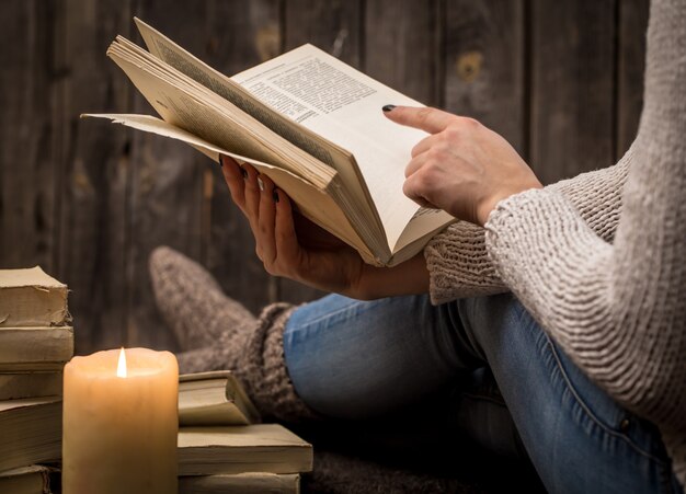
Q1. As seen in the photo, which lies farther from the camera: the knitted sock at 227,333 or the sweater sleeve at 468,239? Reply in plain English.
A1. the knitted sock

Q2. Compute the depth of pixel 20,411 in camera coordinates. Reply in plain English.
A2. Estimated at 87.2 centimetres.

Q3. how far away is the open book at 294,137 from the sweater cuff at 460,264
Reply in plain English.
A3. ~17.8 centimetres

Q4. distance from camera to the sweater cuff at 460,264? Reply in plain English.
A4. It's roughly 94.5 centimetres from the lens.

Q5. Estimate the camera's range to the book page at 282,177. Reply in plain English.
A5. I'd estimate 88.8 centimetres.

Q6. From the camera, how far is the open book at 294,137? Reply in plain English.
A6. 86.2 centimetres from the camera.

